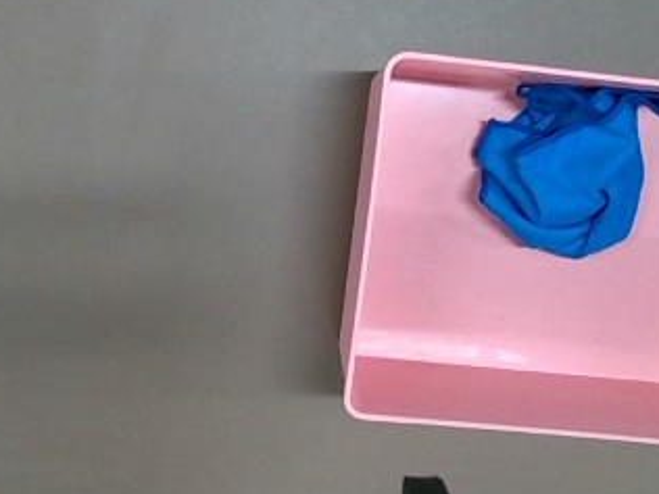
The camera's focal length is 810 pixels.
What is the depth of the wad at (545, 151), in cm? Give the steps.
Actual span ≈ 12.0 cm
Edges: (481, 129), (642, 186)
Span in the image = √((642 − 481)² + (186 − 129)²) = 171 px
Distance = focal length × actual span ÷ span in the image = 810 × 12.0 ÷ 171 = 56.8 cm
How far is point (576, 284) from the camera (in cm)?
62.7
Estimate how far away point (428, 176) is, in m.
0.61
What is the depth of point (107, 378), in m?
0.64
